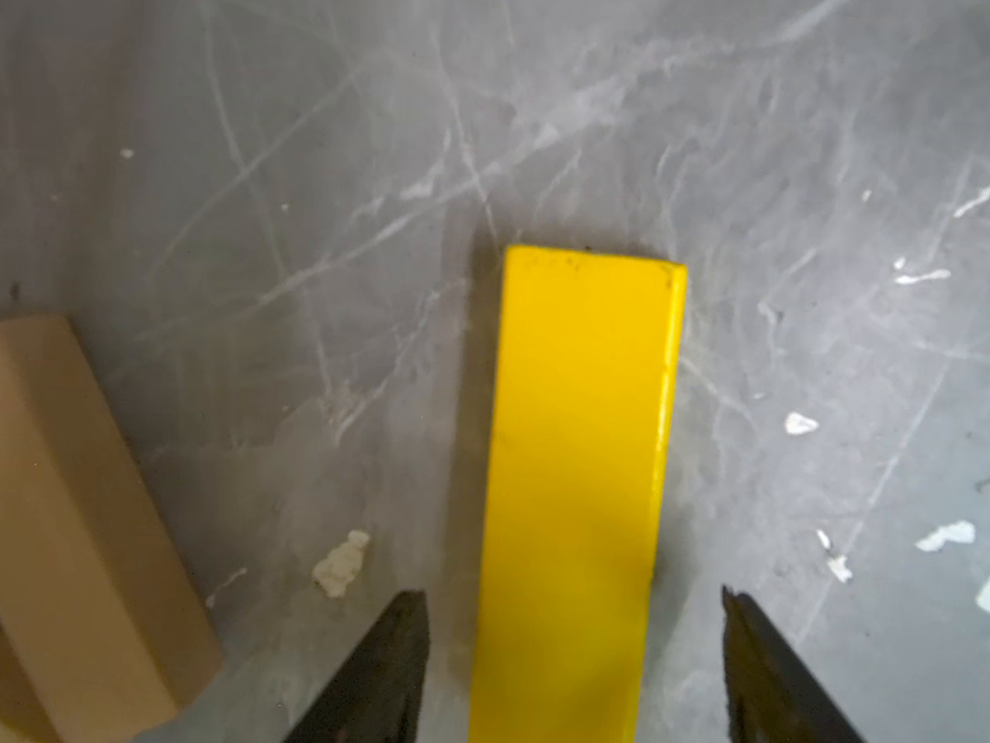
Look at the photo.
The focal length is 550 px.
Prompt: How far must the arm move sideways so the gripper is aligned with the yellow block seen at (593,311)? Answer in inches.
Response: 0.2 inches right

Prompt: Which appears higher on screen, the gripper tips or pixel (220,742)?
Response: the gripper tips

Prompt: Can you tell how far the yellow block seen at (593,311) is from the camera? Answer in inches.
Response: about 3.5 inches

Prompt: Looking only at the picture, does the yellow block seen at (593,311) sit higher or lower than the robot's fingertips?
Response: higher

